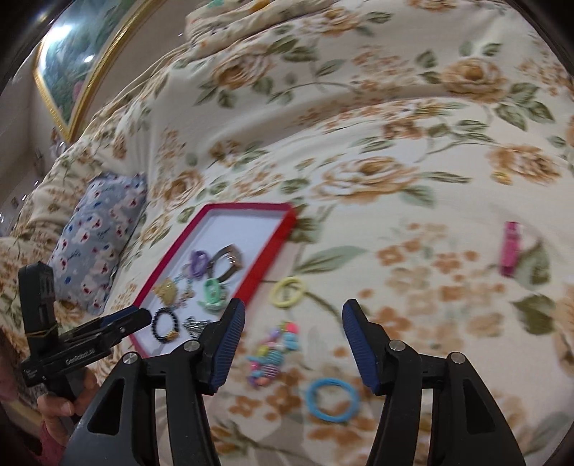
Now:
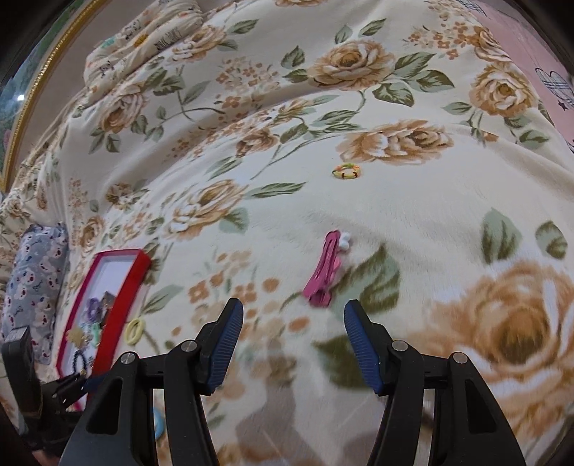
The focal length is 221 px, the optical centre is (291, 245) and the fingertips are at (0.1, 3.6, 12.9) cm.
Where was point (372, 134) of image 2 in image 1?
[509, 151]
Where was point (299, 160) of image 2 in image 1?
[456, 156]
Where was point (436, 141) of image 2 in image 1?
[551, 170]
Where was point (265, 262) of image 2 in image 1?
[463, 236]
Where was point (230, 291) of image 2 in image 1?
[432, 258]
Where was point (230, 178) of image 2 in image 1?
[389, 156]
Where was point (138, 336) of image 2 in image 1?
[297, 297]
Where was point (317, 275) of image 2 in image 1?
[507, 253]
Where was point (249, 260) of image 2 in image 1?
[446, 233]
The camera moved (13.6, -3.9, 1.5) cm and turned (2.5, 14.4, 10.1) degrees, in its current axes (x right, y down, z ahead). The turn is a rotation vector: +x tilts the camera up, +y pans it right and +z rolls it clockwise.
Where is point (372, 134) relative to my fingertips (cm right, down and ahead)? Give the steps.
Match in image 1: (509, 151)
Lens distortion: too large to triangulate
Estimated depth: about 24.6 cm
Right of the camera: about 10.6 cm
Down from the camera: about -14.4 cm
Offset = (right, down, depth) - fingertips = (10.6, -14.4, 24.6) - (0.1, 3.6, 12.9) = (10.5, -18.0, 11.7) cm
Is that point where the fingertips would close? no
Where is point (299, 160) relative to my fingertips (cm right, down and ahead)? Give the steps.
Match in image 1: (456, 156)
Lens distortion: too large to triangulate
Estimated depth: about 26.7 cm
Right of the camera: about 1.0 cm
Down from the camera: about -10.9 cm
Offset = (right, down, depth) - fingertips = (1.0, -10.9, 26.7) - (0.1, 3.6, 12.9) = (0.9, -14.5, 13.8) cm
Is that point where the fingertips would close? no
